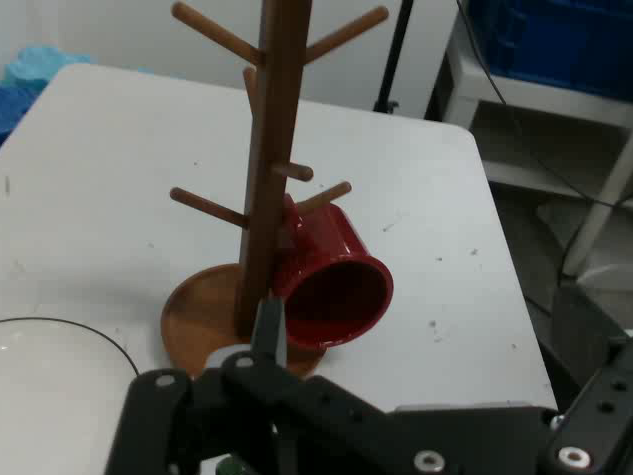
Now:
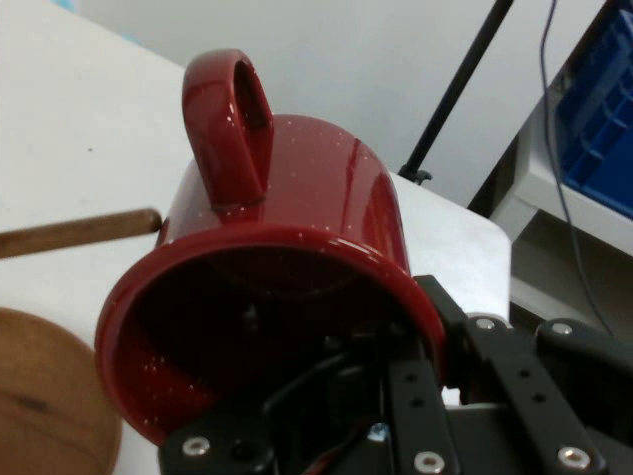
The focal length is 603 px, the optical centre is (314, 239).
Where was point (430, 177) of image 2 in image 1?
[397, 104]
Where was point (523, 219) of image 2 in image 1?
[470, 112]
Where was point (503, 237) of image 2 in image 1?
[467, 134]
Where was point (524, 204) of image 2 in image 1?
[467, 100]
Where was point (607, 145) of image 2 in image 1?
[517, 35]
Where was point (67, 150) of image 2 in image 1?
[182, 170]
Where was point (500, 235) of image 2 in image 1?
[465, 134]
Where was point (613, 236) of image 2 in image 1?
[541, 103]
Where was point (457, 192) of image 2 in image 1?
[413, 107]
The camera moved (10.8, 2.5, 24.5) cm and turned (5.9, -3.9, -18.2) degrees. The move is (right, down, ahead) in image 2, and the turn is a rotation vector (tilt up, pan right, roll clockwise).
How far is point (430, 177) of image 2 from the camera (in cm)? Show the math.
In image 1: (397, 104)
Lens distortion: small
Without the rotation = (397, 104) rotated by (-5.9, 3.9, 18.2) degrees = (465, 204)
Parallax in x = 465 - 430 = 35 px
Pixels from centre = 465 - 314 = 151 px
Depth = (focal length × move right - pixels from centre × move ahead) / parallax = (603 × 10.8 - 151 × 24.5) / 35 = (6512.4 - 3699.5) / 35 = 2812.9 / 35 = 80.4 cm
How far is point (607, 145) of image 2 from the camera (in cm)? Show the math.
In image 1: (517, 35)
Lens distortion: small
Without the rotation = (517, 35) rotated by (-5.9, 3.9, 18.2) degrees = (603, 176)
Parallax in y = 176 - 145 = 31 px
Pixels from centre = 176 - 239 = -63 px
Depth = (focal length × move down - pixels from centre × move ahead) / parallax = (603 × 2.5 - (-63) × 24.5) / 31 = (1507.5 - (-1543.5)) / 31 = 3051 / 31 = 98.4 cm
